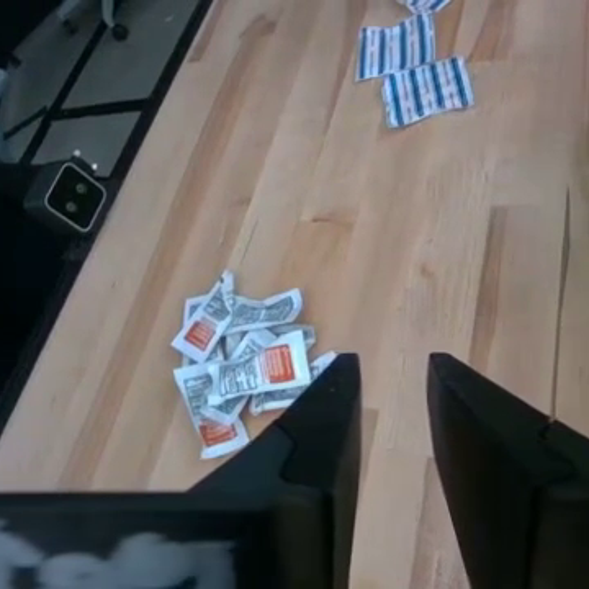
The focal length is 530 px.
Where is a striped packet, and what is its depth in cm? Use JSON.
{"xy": [427, 90], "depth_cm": 39.1}
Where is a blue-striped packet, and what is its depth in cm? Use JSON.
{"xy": [398, 48], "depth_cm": 42.3}
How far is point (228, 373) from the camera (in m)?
0.32
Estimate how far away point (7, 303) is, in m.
0.79
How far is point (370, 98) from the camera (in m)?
0.41
